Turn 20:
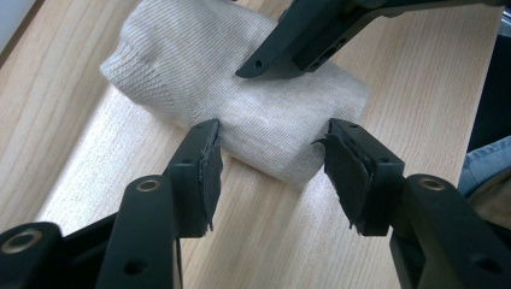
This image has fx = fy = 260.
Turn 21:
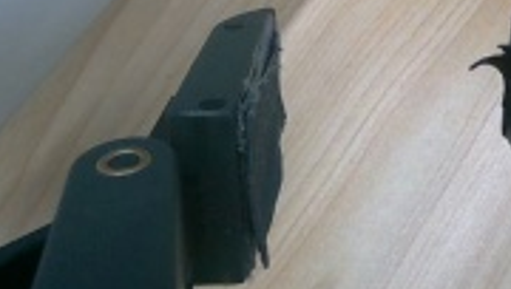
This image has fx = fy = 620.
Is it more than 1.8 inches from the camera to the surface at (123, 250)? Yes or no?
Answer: Yes.
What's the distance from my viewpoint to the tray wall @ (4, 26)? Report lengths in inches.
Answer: 5.1
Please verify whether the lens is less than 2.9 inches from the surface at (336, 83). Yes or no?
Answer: No.
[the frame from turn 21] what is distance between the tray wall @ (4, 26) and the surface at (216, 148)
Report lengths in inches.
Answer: 2.7
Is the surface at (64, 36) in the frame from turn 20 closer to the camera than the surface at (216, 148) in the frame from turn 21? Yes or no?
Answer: No.
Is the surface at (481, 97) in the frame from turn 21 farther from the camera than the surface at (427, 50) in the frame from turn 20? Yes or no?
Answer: Yes.
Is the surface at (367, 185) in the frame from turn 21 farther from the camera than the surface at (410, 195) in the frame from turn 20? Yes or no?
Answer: Yes.
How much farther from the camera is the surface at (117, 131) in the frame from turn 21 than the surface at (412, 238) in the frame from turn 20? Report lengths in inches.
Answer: 4.4
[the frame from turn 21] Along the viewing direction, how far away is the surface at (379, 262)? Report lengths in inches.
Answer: 6.8
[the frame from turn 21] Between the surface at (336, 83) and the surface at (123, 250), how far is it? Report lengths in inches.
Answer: 4.9
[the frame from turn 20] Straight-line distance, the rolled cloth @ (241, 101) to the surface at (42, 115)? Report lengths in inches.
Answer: 3.5
